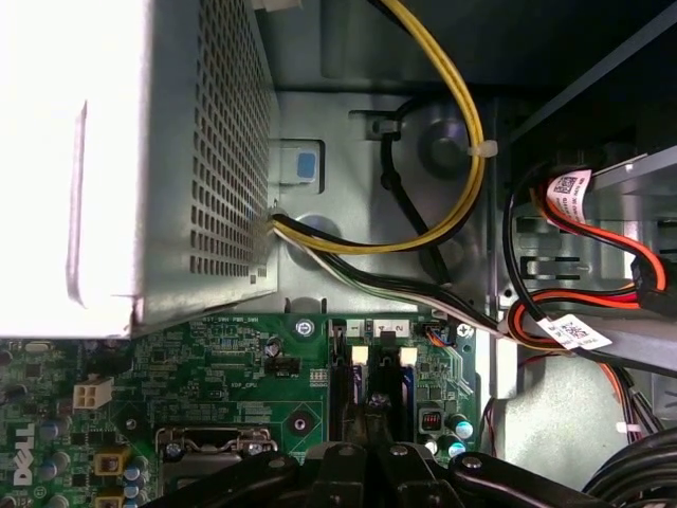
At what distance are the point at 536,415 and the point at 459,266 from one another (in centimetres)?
8.4

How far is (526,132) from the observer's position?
0.184m

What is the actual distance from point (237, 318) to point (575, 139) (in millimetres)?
153

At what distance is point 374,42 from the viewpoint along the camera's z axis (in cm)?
16.0

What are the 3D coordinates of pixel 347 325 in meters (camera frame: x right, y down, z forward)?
(0.005, 0.030, 0.191)

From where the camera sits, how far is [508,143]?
0.660 ft

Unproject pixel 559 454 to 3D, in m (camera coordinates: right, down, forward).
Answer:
(0.110, 0.097, 0.206)

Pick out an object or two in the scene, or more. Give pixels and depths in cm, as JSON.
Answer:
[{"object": "grey power supply", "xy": [106, 160], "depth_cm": 5.0}]

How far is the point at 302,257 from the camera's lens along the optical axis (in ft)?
0.664

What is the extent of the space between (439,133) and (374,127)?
32 millimetres

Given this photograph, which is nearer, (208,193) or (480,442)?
(208,193)

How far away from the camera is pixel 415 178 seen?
8.12 inches

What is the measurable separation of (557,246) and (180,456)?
199 mm

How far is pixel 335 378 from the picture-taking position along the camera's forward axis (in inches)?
7.44

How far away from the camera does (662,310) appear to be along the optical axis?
119mm

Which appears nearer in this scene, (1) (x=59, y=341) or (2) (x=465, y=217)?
(2) (x=465, y=217)

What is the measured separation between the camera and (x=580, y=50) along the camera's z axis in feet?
0.515

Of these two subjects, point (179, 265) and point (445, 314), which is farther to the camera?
point (445, 314)
